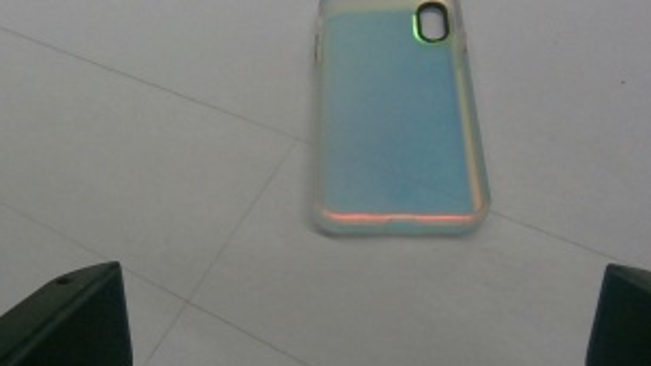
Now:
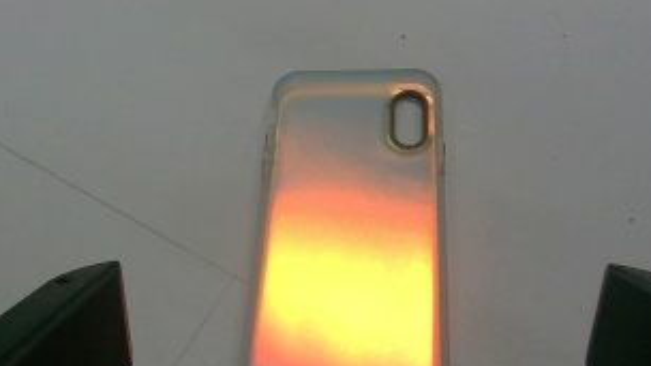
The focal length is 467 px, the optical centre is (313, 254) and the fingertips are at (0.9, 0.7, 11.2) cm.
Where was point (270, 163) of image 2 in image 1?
[321, 56]
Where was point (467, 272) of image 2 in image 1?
[493, 123]
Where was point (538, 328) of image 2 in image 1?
[556, 159]
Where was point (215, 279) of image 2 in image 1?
[281, 142]
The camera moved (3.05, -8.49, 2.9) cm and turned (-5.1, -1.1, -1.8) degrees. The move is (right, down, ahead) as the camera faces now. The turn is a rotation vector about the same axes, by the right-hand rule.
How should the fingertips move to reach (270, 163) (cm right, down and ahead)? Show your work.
In image 1: (321, 56)
Lens distortion: small
Corrected for the turn = (321, 56) rotated by (5.1, 1.1, 1.8) degrees = (338, 5)
Shift in y = 5 - 163 = -158 px
Pixels from centre = 5 - 254 = -249 px
Depth = (focal length * move down - pixels from centre * move ahead) / shift = (467 * (-8.49) - (-249) * 2.9) / (-158) = (-3964.83 - (-722.1)) / (-158) = -3242.73 / (-158) = 20.5 cm
Right of the camera = (x - centre x) * depth / focal length = (270 - 313) * 20.5 / 467 = -1.9 cm
Down from the camera = (y - centre y) * depth / focal length = (163 - 254) * 20.5 / 467 = -4.0 cm
From the fingertips = (right, down, depth) - fingertips = (-1.9, -4.0, 20.5) - (0.9, 0.7, 11.2) = (-2.8, -4.7, 9.3) cm
Between the fingers? no
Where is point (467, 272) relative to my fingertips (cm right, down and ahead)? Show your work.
In image 1: (493, 123)
Lens distortion: small
Corrected for the turn = (493, 123) rotated by (5.1, 1.1, 1.8) degrees = (514, 82)
Shift in y = 82 - 272 = -190 px
Pixels from centre = 82 - 254 = -172 px
Depth = (focal length * move down - pixels from centre * move ahead) / shift = (467 * (-8.49) - (-172) * 2.9) / (-190) = (-3964.83 - (-498.8)) / (-190) = -3466.03 / (-190) = 18.2 cm
Right of the camera = (x - centre x) * depth / focal length = (467 - 313) * 18.2 / 467 = 6.0 cm
Down from the camera = (y - centre y) * depth / focal length = (272 - 254) * 18.2 / 467 = 0.7 cm
From the fingertips = (right, down, depth) - fingertips = (6.0, 0.7, 18.2) - (0.9, 0.7, 11.2) = (5.1, 0.0, 7.0) cm
Between the fingers? no
